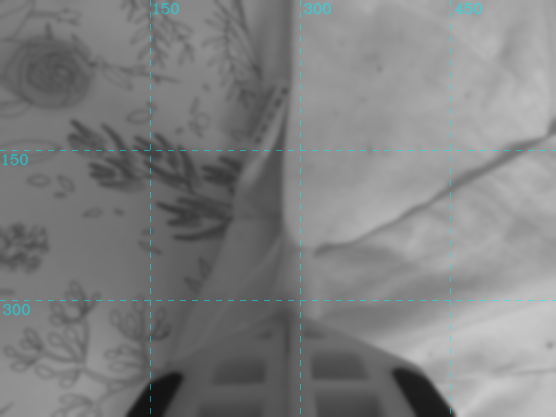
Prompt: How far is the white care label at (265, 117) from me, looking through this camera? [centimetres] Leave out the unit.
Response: 13.7

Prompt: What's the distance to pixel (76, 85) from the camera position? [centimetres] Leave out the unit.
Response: 12.6

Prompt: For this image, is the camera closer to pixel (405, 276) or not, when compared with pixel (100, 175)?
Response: No.

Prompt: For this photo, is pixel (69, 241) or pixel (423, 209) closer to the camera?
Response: pixel (69, 241)

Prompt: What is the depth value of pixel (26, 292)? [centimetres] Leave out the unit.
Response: 11.8

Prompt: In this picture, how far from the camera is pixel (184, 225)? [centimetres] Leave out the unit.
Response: 13.2

